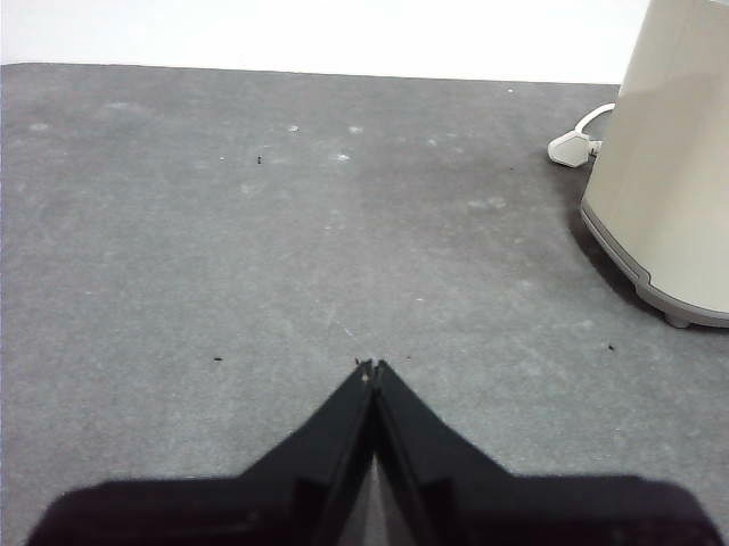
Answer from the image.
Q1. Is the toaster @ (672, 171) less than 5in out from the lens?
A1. No

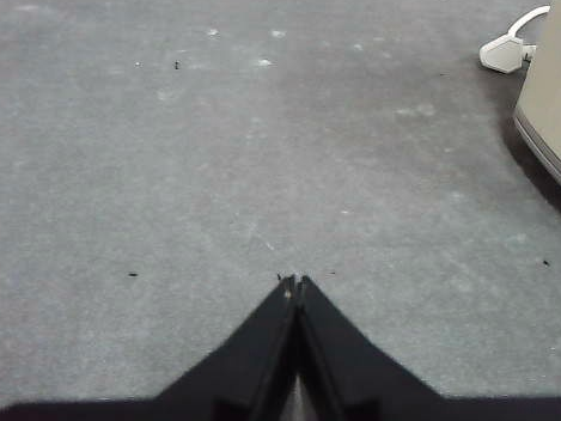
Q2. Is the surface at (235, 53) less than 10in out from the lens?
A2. No

